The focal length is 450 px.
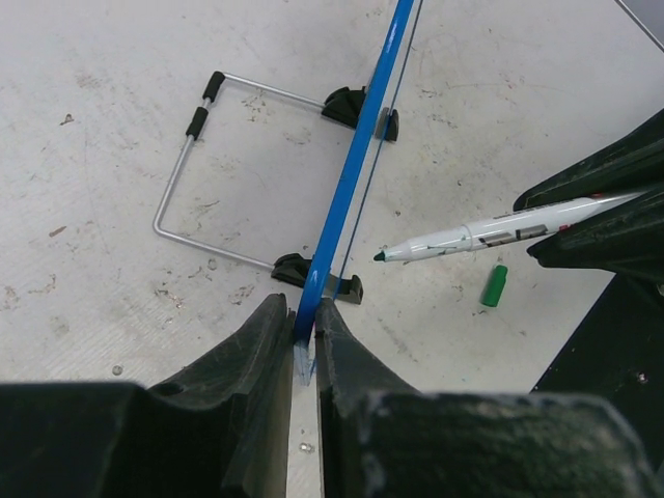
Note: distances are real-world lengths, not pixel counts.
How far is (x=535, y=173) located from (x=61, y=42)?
457 millimetres

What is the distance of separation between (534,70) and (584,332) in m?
0.298

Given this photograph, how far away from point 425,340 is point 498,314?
7.9cm

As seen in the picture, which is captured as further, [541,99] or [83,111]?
[541,99]

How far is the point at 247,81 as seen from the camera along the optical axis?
15.53 inches

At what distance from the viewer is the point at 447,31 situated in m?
0.497

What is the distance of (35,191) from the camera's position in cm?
31.9

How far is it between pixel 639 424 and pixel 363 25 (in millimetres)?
467

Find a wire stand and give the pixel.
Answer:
[174, 176]

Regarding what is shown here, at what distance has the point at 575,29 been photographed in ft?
1.851

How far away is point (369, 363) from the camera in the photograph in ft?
0.292

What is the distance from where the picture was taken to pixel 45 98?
342 millimetres

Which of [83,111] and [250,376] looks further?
[83,111]

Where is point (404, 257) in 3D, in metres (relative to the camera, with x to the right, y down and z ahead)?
(0.024, 0.003, 0.151)

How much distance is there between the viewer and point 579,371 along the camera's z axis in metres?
0.414

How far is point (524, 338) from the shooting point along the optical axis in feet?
1.339

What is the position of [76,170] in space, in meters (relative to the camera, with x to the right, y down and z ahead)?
(-0.194, -0.059, 0.333)

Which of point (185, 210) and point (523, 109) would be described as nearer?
point (185, 210)
